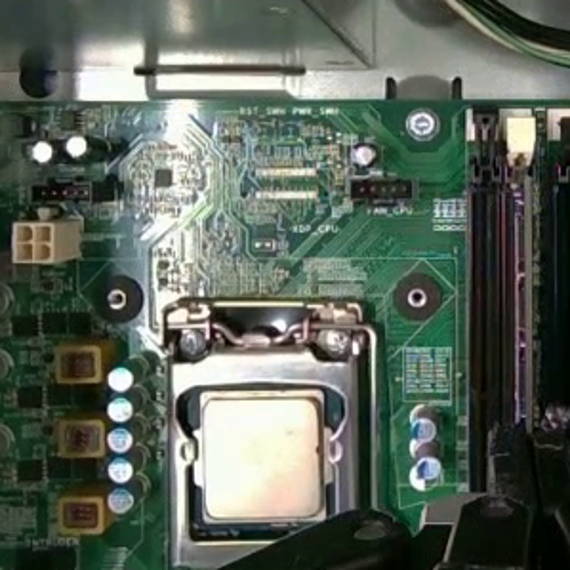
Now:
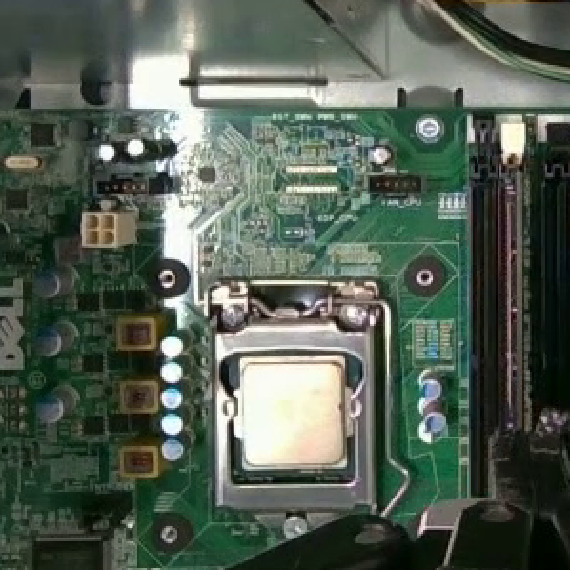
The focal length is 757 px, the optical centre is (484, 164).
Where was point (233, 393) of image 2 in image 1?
[192, 434]
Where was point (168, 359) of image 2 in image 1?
[117, 394]
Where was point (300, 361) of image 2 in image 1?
[271, 396]
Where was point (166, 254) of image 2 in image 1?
[116, 271]
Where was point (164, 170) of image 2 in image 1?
[113, 173]
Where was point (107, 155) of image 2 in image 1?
[43, 155]
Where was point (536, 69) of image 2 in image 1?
[547, 55]
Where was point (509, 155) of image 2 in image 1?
[517, 155]
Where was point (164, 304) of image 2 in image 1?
[114, 328]
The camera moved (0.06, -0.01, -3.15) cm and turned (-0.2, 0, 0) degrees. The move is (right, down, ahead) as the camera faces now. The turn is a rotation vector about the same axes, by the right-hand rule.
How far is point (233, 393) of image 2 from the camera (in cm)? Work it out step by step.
Match in image 1: (192, 434)
Lens distortion: small
Without the rotation = (192, 434) rotated by (0.2, 0, 0) degrees = (192, 431)
Parallax in x = 192 - 233 = -41 px
Pixels from centre = 192 - 484 = -292 px
Depth = (focal length * move right - pixels from centre * move ahead) / parallax = (757 * 0.06 - (-292) * (-3.15)) / (-41) = (45.42 - 919.8) / (-41) = -874.38 / (-41) = 21.3 cm
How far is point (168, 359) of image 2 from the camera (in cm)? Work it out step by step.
Match in image 1: (117, 394)
Lens distortion: small
Without the rotation = (117, 394) rotated by (0.2, 0, 0) degrees = (117, 391)
Parallax in x = 117 - 168 = -51 px
Pixels from centre = 117 - 484 = -367 px
Depth = (focal length * move right - pixels from centre * move ahead) / parallax = (757 * 0.06 - (-367) * (-3.15)) / (-51) = (45.42 - 1156.05) / (-51) = -1110.63 / (-51) = 21.8 cm
